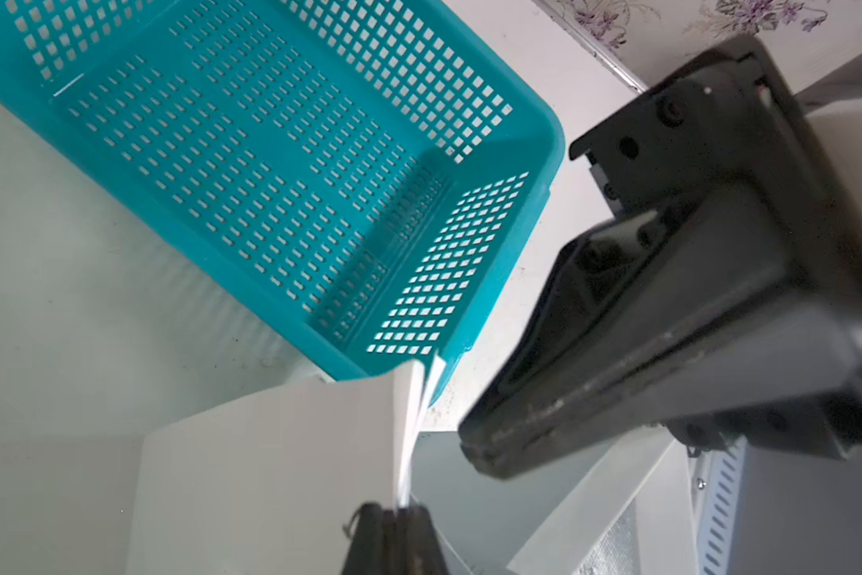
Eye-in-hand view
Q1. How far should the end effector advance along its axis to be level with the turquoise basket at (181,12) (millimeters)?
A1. 401

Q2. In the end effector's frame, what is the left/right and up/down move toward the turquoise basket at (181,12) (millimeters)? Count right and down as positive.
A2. -178, -41

